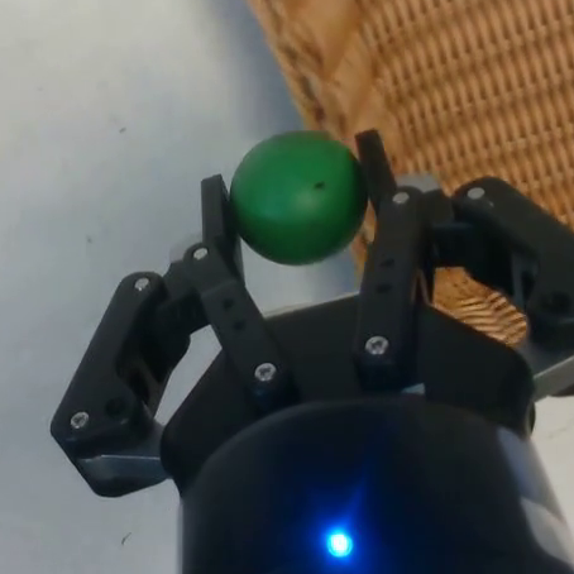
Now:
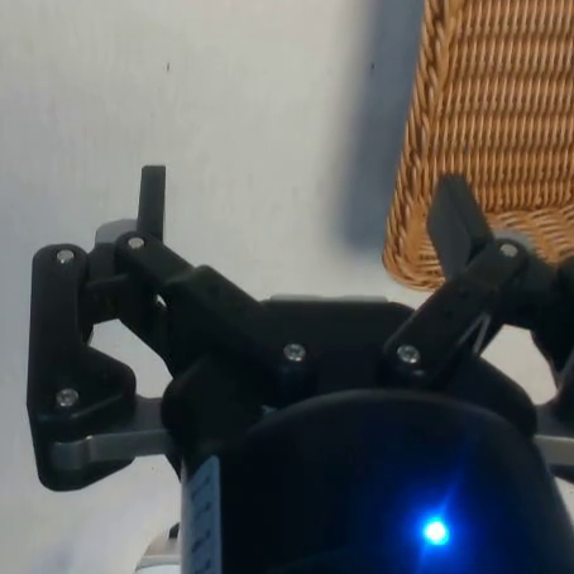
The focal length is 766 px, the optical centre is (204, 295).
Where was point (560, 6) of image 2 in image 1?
[518, 11]
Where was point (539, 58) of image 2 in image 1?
[520, 80]
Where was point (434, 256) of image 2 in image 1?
hidden
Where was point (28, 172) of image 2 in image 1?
[6, 380]
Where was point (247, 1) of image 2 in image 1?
[132, 152]
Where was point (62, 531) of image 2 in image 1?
out of view
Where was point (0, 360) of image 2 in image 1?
[75, 549]
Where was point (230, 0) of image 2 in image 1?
[114, 157]
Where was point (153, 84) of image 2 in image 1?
[80, 262]
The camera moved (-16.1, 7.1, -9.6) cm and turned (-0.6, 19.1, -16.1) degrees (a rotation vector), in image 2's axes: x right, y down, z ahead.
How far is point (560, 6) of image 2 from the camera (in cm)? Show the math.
In image 1: (518, 11)
Lens distortion: small
Without the rotation = (518, 11) rotated by (0.6, -19.1, 16.1) degrees = (310, 83)
Parallax in x = 310 - 560 = -250 px
Pixels from centre = 310 - 204 = 106 px
Depth = (focal length * move right - pixels from centre * move ahead) / parallax = (766 * (-16.1) - 106 * (-9.6)) / (-250) = (-12332.6 - (-1017.6)) / (-250) = -11315 / (-250) = 45.3 cm
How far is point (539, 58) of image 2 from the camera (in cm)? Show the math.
In image 1: (520, 80)
Lens distortion: small
Without the rotation = (520, 80) rotated by (0.6, -19.1, 16.1) degrees = (295, 144)
Parallax in x = 295 - 539 = -244 px
Pixels from centre = 295 - 204 = 91 px
Depth = (focal length * move right - pixels from centre * move ahead) / parallax = (766 * (-16.1) - 91 * (-9.6)) / (-244) = (-12332.6 - (-873.6)) / (-244) = -11459 / (-244) = 47.0 cm
